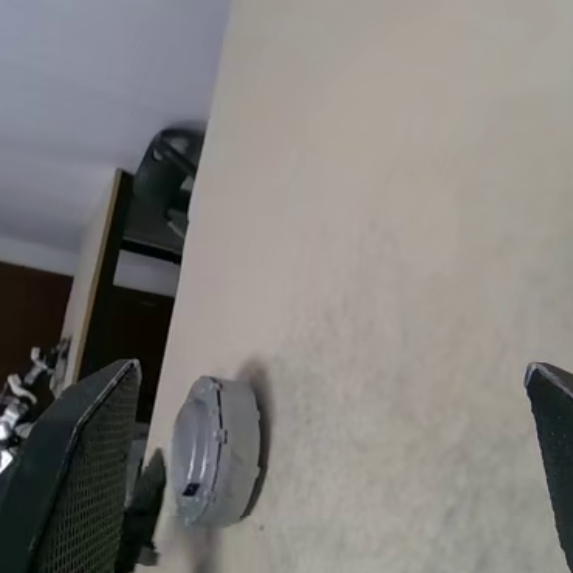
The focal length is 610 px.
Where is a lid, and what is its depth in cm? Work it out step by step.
Location: (216, 448)
Opposite edges: (211, 527), (221, 379)
Span in pixels = √((221 − 211)² + (527 − 379)²) = 148 px
Actual span ≈ 8.6 cm
Distance = focal length × actual span ÷ span in pixels = 610 × 8.6 ÷ 148 = 35.4 cm
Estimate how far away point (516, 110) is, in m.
0.203
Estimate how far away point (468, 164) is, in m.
0.221
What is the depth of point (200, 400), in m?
0.383
